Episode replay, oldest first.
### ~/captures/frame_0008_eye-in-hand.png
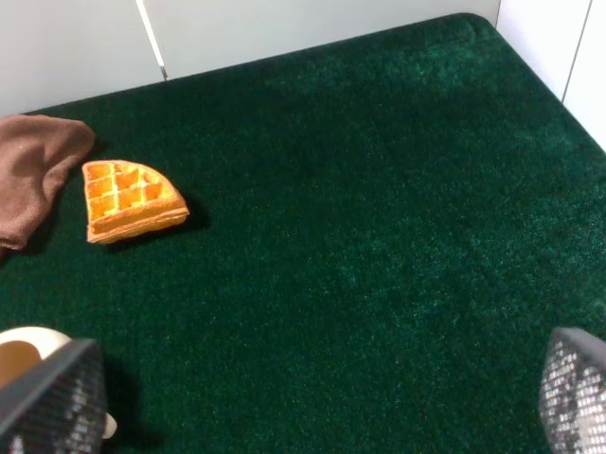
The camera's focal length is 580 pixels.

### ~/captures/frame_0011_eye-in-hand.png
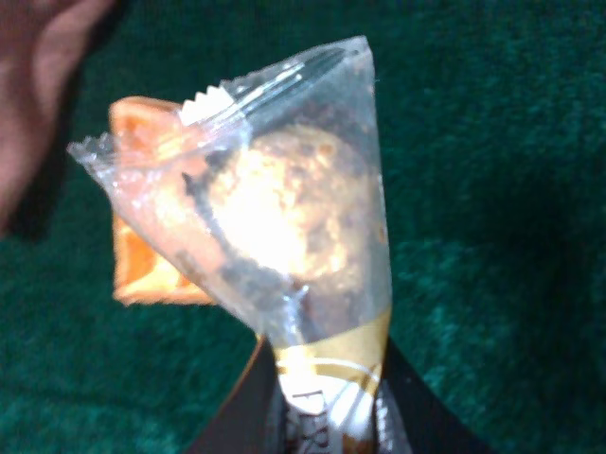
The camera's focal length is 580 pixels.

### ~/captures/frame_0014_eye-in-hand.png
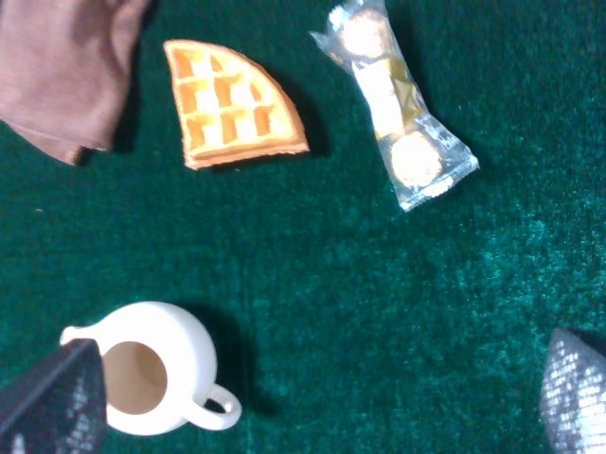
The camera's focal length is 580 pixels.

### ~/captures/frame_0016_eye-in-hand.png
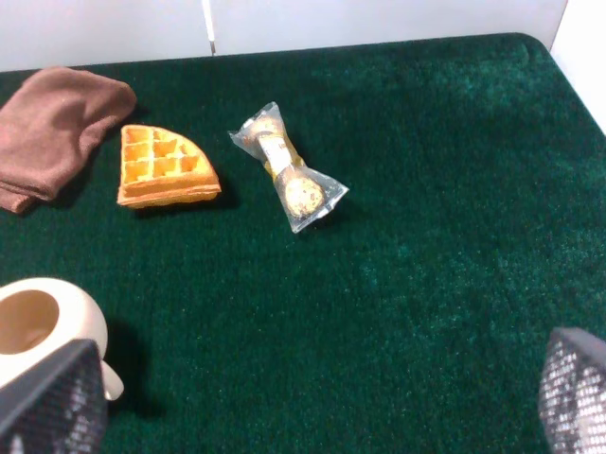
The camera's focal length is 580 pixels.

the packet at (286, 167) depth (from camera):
485 mm
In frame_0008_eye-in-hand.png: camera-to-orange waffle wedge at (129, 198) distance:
493 mm
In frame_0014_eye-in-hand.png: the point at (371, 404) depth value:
404 mm
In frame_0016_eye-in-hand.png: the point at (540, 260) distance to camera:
464 mm
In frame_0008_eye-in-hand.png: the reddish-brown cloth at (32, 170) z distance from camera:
543 mm
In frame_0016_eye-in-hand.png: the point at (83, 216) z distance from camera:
499 mm
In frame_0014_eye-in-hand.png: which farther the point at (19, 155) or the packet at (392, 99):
The point at (19, 155)
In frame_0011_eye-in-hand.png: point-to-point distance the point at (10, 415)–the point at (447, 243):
218 mm
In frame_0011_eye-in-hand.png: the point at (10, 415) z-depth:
276 mm
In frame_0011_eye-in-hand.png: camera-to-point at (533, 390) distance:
247 mm
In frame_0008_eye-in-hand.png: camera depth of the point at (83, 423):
102 mm
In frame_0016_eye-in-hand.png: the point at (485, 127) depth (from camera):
566 mm
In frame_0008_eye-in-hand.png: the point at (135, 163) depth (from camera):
515 mm
